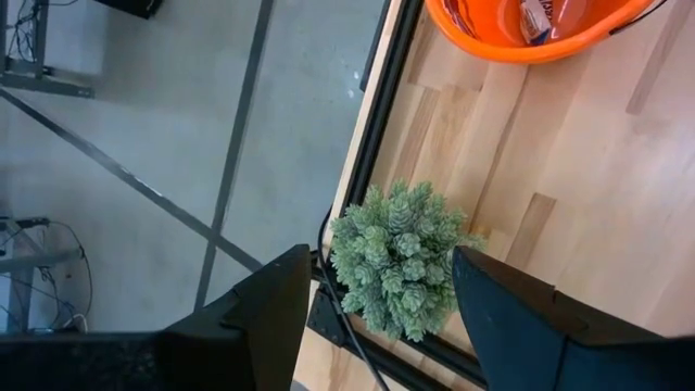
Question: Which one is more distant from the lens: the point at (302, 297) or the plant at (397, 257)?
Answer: plant at (397, 257)

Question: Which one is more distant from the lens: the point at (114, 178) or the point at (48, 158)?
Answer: point at (48, 158)

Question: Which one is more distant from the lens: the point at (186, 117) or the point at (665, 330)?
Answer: point at (186, 117)

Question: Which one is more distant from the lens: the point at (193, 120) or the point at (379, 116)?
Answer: point at (193, 120)

